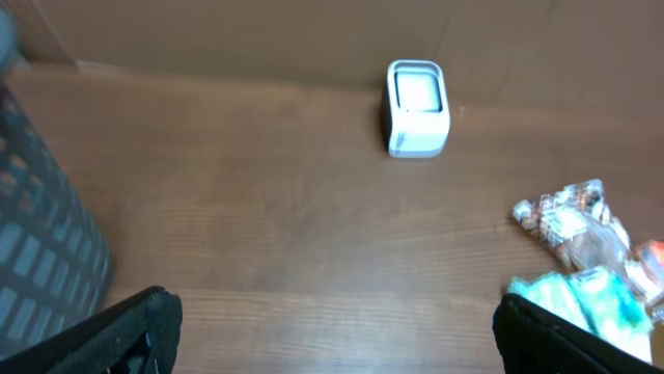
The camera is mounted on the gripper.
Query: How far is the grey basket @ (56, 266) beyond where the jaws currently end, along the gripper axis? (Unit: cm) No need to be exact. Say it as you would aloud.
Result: fourteen centimetres
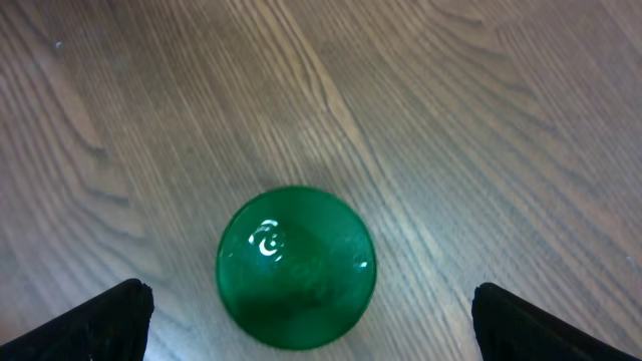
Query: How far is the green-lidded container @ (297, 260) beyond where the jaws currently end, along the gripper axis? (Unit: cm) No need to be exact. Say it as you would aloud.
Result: three centimetres
